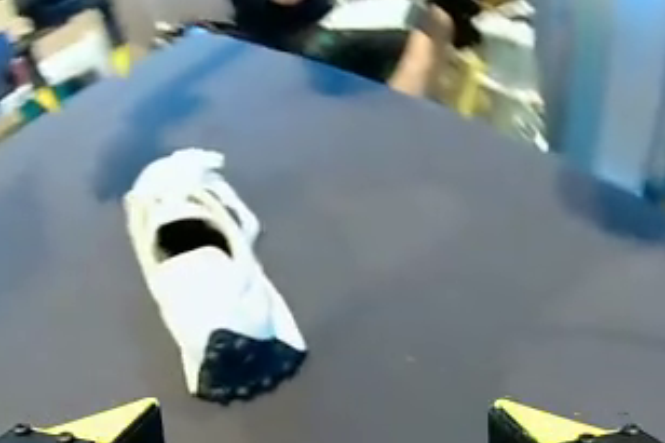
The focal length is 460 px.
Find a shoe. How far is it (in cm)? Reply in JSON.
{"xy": [191, 225], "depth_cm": 34.4}
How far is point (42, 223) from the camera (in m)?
0.554
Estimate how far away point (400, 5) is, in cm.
141.8
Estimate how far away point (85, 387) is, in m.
0.342
